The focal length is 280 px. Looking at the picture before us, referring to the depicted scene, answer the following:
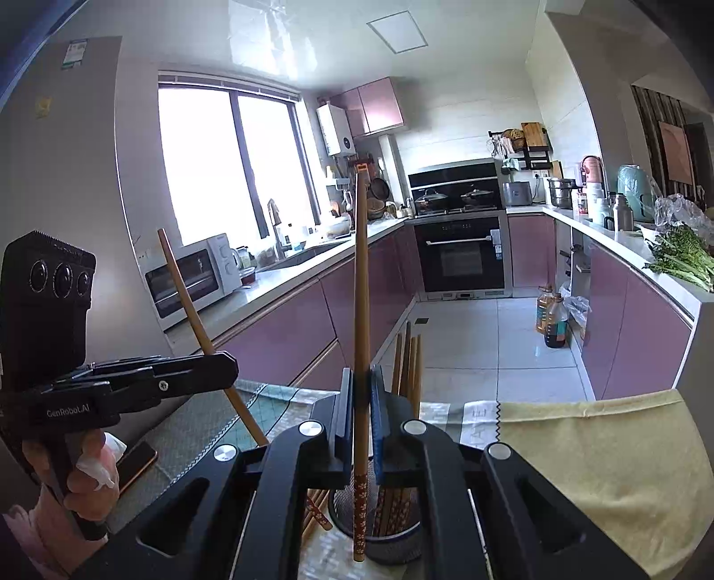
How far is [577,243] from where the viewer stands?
3.988 feet

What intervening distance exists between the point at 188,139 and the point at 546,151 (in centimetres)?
297.9

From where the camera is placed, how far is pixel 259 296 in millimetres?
911

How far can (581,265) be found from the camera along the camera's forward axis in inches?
48.15

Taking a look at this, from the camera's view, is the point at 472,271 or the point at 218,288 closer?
the point at 218,288

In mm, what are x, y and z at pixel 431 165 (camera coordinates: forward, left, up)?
(2486, -749, 1480)

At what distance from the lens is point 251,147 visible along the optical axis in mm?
1692

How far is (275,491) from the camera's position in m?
0.05

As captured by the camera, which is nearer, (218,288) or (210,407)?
(210,407)

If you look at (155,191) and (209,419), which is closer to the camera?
(209,419)

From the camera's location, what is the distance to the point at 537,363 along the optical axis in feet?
4.51

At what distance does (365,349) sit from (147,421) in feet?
2.04

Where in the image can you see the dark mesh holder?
[388,542]

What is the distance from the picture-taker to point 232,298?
0.99 m

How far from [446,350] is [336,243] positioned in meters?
1.05

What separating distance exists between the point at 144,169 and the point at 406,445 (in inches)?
59.44

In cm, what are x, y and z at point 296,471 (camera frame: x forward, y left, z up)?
(6.2, 1.7, -4.3)

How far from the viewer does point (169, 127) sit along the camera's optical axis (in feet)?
3.46
